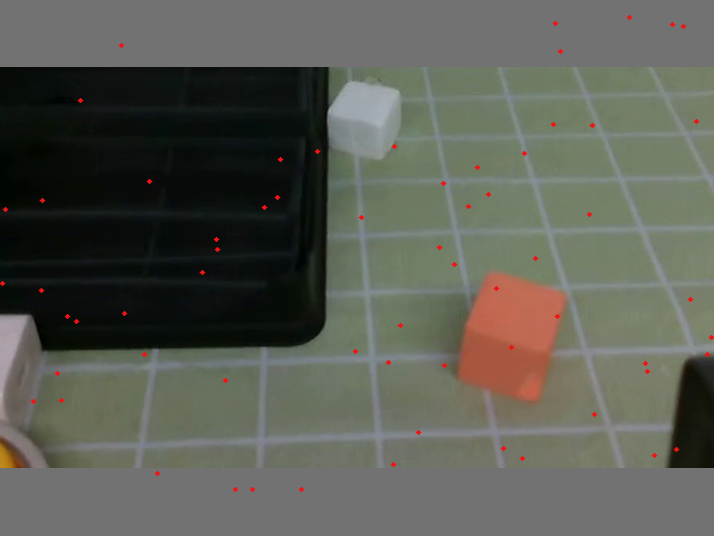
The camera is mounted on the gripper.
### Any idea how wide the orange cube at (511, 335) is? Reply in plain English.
My estimate is 3.7 cm.

